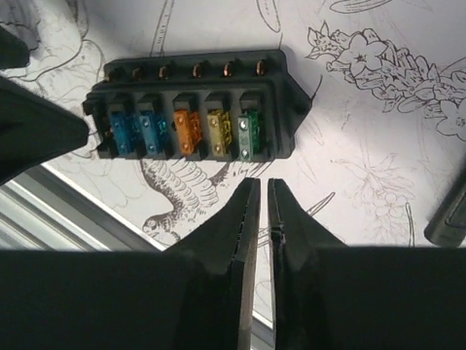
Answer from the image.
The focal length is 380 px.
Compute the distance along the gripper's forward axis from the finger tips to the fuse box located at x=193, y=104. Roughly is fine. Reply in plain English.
Roughly 0.03 meters.

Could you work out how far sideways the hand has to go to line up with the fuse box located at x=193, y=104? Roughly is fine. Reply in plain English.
My estimate is 0.03 meters to the left.

